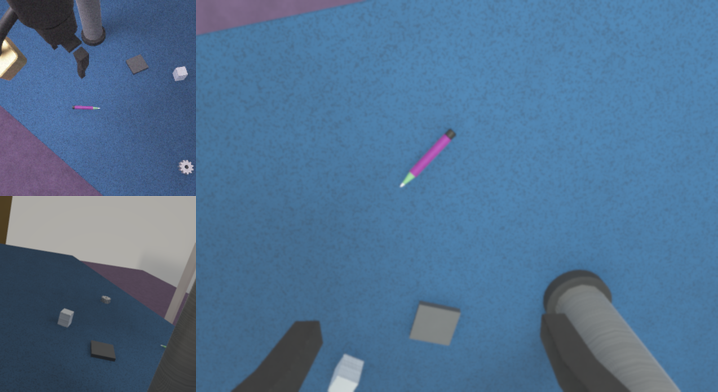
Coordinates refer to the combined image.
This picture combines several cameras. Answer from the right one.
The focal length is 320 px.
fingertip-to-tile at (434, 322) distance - 34.6 cm
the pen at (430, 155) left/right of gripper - left
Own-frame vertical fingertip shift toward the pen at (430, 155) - up
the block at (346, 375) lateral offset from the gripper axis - left by 13.1 cm
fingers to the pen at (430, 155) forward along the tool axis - 26.1 cm
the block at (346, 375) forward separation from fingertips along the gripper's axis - 24.5 cm
